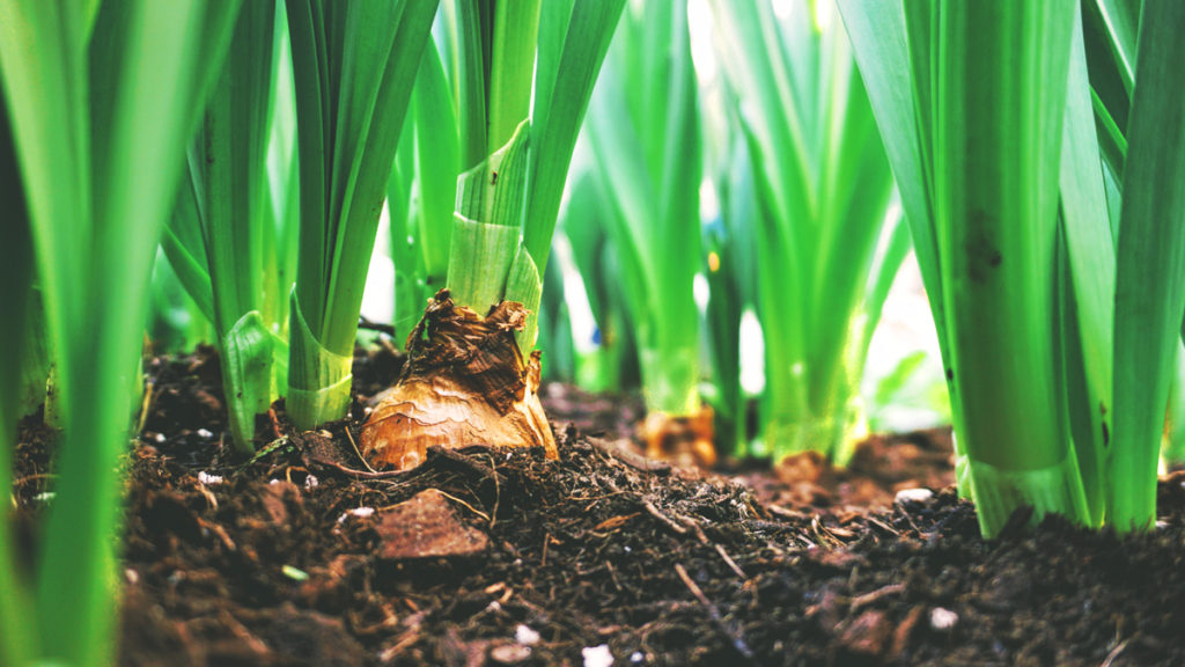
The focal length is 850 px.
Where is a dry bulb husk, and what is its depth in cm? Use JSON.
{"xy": [458, 389], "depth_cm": 22.0}
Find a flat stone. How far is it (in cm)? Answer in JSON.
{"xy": [427, 530], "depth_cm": 17.9}
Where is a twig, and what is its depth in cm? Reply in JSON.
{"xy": [713, 613], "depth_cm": 16.7}
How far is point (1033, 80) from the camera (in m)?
0.161
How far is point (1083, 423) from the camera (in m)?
0.191
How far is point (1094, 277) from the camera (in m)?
0.184
